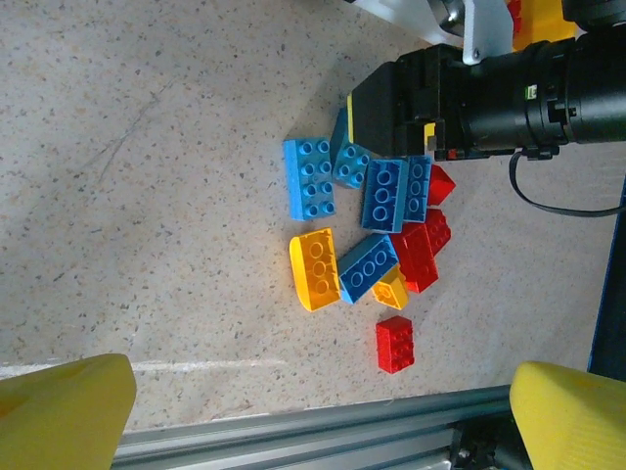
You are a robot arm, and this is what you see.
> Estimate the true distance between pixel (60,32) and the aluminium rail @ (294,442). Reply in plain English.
Estimated: 14.1 inches.
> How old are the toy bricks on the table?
I can't tell how old the bricks are from a photo.
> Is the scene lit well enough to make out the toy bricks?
Yes, the light is bright enough to see the bricks and their colours clearly.
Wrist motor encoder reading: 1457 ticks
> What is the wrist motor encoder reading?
1457 ticks
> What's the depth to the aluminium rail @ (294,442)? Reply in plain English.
Maybe 13.7 inches.
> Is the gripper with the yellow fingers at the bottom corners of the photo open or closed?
It is open, with its two yellow fingers held wide apart.
